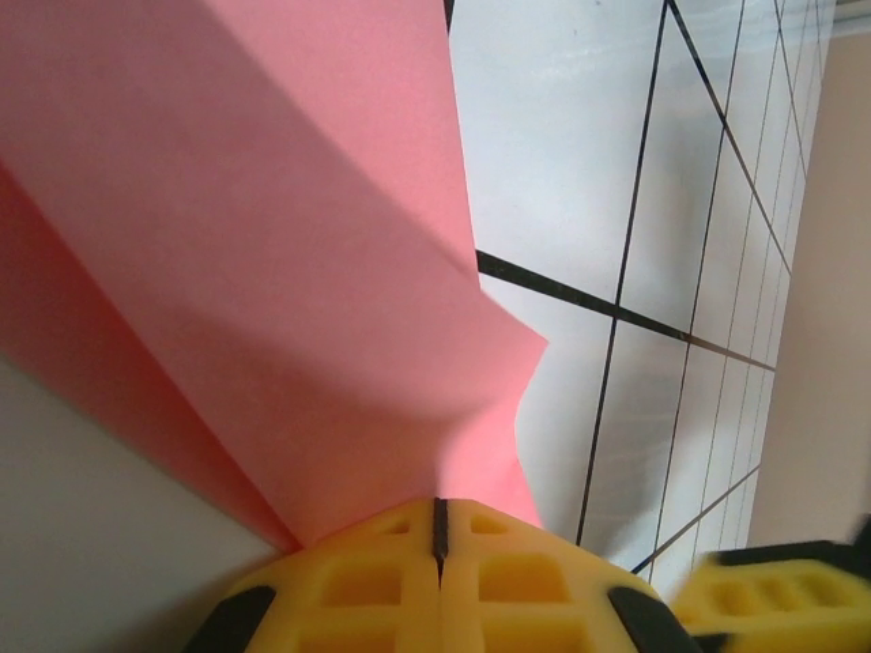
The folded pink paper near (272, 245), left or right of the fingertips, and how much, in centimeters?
Left: 2.1 centimeters
